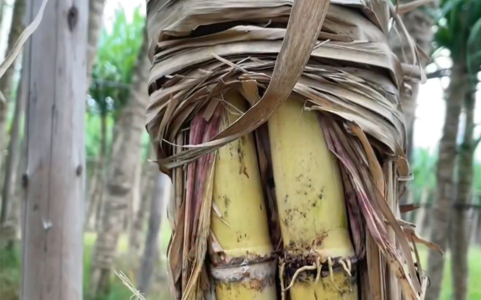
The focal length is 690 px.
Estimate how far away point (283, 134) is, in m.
0.422
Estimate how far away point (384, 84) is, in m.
0.429
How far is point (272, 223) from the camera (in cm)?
43.7
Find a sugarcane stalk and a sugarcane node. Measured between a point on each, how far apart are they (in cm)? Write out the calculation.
Sugarcane stalk: pixel (310, 208), depth ≈ 41.5 cm
Sugarcane node: pixel (311, 261), depth ≈ 40.7 cm
Difference across the image ≈ 3.0 cm
Depth difference = 41.5 - 40.7 = 0.8 cm
Total distance = sqrt(difference across the image^2 + depth difference^2) = sqrt(3.0^2 + 0.8^2) = 3.1 cm
